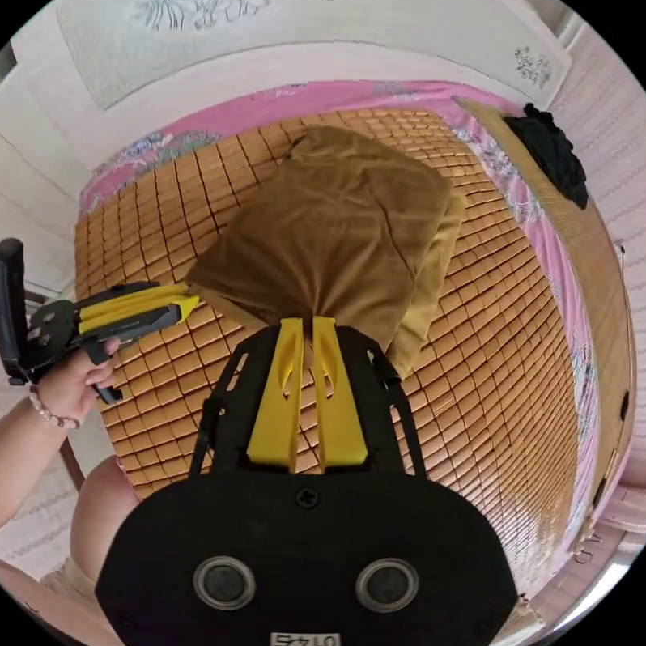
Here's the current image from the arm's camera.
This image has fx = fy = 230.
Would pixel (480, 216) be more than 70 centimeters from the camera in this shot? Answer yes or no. No
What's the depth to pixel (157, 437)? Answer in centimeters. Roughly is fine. About 22 centimeters
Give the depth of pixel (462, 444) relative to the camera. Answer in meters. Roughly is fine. About 0.27 meters
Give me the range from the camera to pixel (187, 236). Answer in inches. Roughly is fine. About 10 inches
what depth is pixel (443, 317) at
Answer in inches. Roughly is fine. About 11 inches
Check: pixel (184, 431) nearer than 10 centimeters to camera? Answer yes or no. No
